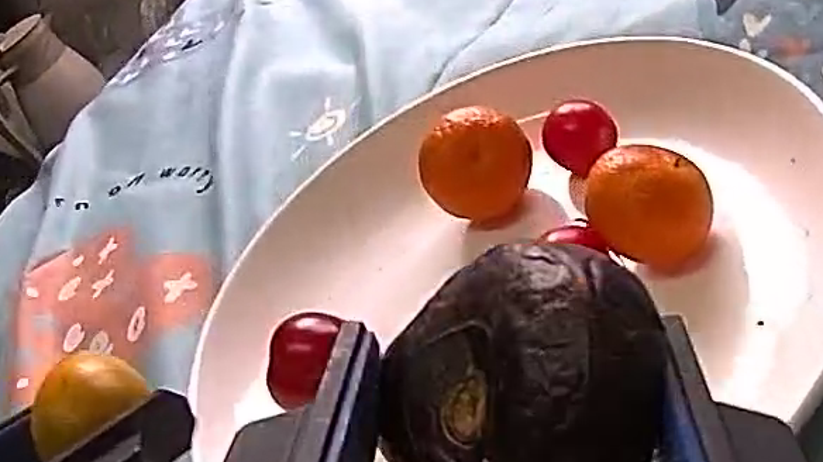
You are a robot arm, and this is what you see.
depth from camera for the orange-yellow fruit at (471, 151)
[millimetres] 343 mm
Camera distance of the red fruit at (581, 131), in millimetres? 346 mm
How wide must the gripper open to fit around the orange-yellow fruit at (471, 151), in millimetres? 46 mm
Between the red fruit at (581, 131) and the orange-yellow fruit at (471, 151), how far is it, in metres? 0.04 m
